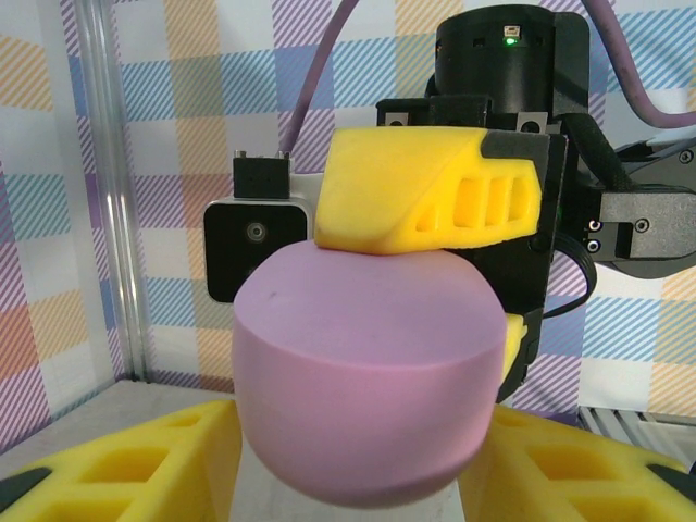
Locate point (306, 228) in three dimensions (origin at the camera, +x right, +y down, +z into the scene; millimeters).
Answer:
(-14, -13, 162)

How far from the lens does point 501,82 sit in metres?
0.19

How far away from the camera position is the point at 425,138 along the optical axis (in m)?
0.09

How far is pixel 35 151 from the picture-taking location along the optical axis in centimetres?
59.5

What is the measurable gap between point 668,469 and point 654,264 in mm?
177

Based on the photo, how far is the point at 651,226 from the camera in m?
0.19

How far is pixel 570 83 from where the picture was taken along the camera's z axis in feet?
0.66

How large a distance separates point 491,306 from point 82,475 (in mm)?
65

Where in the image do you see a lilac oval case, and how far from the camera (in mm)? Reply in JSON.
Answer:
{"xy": [370, 381], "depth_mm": 48}

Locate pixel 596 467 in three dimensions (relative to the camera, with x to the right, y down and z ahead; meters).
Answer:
(0.038, 0.030, 0.063)

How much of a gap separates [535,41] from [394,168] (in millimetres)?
156

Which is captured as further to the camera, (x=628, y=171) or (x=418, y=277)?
(x=628, y=171)

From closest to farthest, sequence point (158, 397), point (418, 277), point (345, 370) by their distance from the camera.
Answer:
point (345, 370)
point (418, 277)
point (158, 397)

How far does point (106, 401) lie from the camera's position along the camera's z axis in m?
0.65

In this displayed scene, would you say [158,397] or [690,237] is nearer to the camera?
[690,237]

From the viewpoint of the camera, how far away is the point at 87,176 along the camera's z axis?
0.69 metres

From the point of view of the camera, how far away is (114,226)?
2.347ft

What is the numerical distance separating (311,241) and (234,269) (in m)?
0.09
